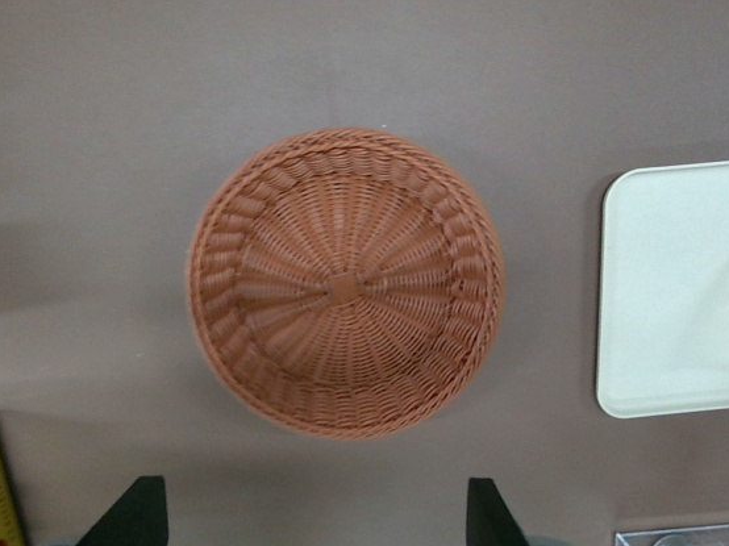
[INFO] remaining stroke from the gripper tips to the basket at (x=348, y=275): 36.0 cm.
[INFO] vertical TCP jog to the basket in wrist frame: 3.9 cm up.
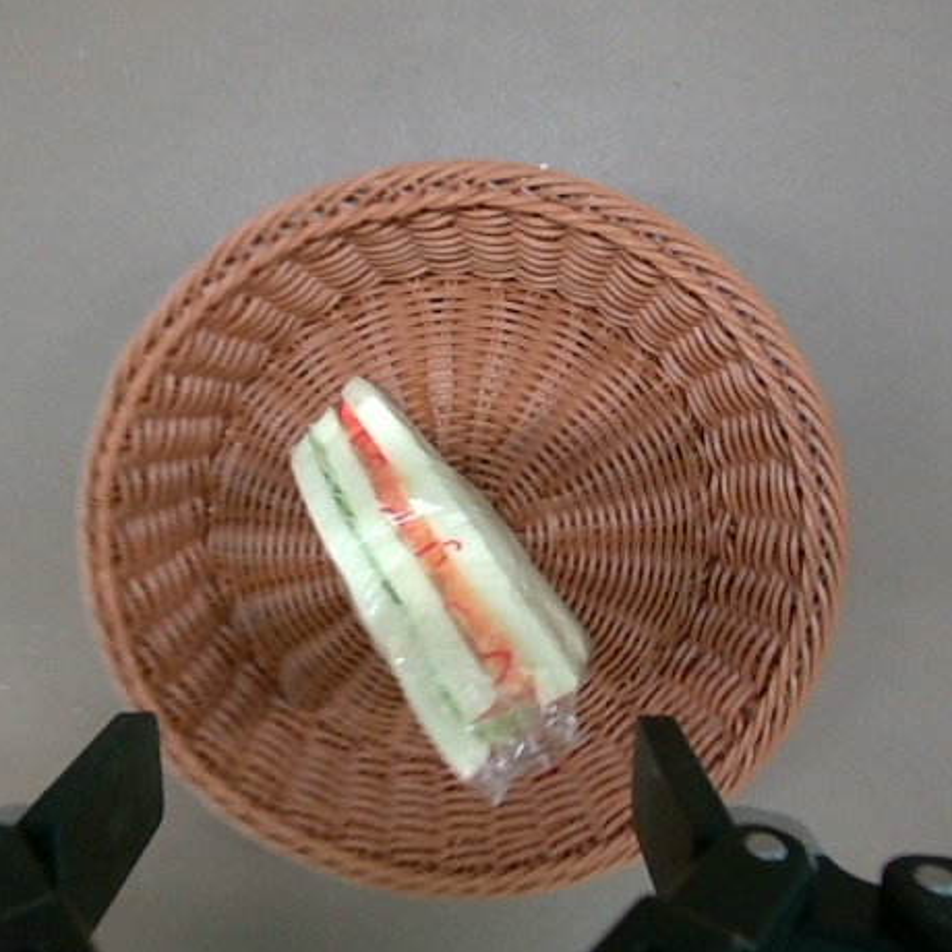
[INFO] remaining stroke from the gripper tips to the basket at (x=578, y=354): 18.3 cm.
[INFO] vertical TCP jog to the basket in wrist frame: 7.1 cm up.
